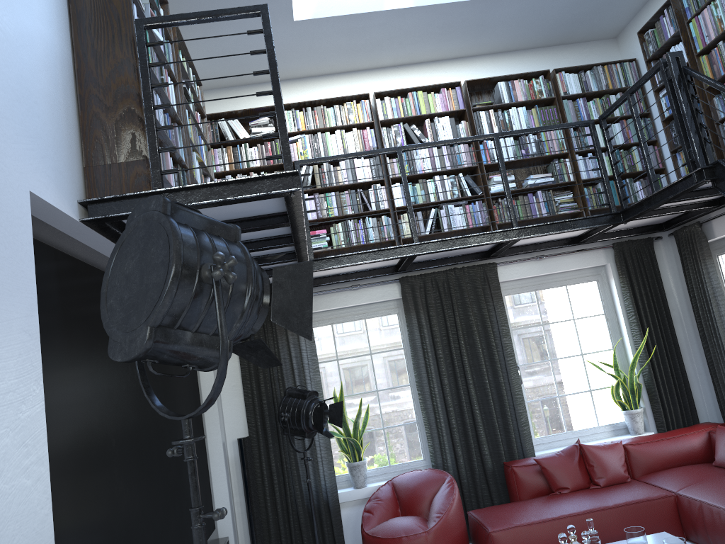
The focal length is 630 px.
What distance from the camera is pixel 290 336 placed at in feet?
18.6

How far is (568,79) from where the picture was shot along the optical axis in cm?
616

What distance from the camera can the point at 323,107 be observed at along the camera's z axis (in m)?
5.94

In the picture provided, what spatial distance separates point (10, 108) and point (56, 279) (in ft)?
2.54

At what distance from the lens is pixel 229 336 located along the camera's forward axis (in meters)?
1.45

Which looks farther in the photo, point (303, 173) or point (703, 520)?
point (303, 173)

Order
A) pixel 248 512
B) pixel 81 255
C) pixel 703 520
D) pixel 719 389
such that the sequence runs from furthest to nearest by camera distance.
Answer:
pixel 719 389
pixel 248 512
pixel 703 520
pixel 81 255

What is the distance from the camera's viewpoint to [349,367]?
5.88 meters

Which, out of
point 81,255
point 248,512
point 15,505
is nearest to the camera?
point 15,505

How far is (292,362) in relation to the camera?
561 centimetres

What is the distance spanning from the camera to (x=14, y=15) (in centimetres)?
231

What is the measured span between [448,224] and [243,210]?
2.94 metres

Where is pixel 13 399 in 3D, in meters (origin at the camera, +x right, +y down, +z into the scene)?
(-1.04, 0.45, 1.86)

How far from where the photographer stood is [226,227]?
1.54 m

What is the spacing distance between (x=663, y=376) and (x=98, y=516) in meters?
4.97

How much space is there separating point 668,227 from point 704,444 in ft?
6.59

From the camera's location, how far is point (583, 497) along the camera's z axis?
482 cm

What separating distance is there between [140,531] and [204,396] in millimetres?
2176

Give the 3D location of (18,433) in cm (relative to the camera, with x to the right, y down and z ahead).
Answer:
(-102, 55, 186)

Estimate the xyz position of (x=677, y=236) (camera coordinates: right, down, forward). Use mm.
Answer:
(2958, -93, 5884)

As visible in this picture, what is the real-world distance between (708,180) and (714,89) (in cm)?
126

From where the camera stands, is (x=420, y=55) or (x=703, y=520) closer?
(x=703, y=520)

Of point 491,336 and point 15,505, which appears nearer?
point 15,505
